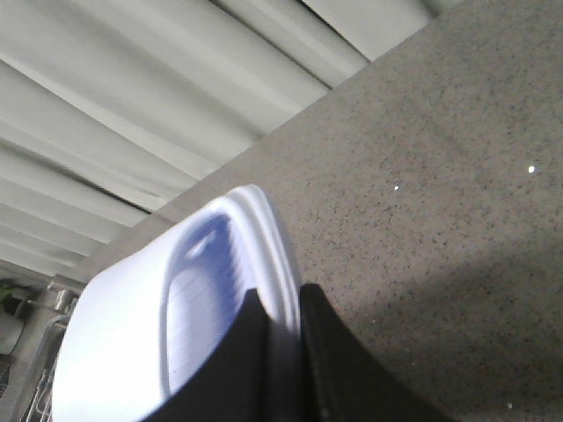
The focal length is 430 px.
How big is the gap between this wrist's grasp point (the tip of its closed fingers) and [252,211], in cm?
3.1

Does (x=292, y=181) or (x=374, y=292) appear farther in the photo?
(x=292, y=181)

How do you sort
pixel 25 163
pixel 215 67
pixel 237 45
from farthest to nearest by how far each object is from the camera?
pixel 25 163, pixel 215 67, pixel 237 45

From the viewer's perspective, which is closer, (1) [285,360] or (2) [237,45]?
(1) [285,360]

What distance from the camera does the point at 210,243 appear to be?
0.511 ft

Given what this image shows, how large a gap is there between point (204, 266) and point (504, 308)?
0.24 m

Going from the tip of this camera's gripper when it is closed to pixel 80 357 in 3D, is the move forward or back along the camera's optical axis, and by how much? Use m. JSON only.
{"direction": "forward", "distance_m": 0.027}

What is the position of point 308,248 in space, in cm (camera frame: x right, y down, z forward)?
(2.8, 5.5, 51.0)

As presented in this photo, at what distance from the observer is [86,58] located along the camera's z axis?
0.64m

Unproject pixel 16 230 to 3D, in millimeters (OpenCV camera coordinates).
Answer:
(-768, 83, 1243)

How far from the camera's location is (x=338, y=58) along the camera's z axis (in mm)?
590

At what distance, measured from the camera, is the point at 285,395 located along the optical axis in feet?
0.29

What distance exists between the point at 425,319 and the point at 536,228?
0.355ft

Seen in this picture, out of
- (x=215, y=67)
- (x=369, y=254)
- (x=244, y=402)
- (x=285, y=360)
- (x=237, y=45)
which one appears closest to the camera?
(x=244, y=402)

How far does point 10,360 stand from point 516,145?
1.81 metres

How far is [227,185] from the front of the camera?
2.554 ft

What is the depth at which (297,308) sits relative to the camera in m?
0.10

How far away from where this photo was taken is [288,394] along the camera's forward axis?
8.9 centimetres

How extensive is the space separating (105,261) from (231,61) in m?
0.78

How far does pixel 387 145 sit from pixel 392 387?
43.5 cm

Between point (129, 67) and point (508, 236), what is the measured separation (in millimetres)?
568

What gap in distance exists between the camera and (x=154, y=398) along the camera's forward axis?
0.395 feet

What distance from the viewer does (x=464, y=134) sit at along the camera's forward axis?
1.328 ft

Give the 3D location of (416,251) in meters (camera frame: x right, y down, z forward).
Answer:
(0.118, 0.045, 0.386)

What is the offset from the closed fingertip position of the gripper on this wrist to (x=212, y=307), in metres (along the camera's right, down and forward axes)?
(-0.027, 0.007, 0.040)

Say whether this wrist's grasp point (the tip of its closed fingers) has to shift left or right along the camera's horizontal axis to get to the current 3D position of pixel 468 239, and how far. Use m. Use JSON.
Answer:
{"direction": "right", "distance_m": 0.149}

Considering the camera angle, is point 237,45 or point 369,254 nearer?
point 369,254
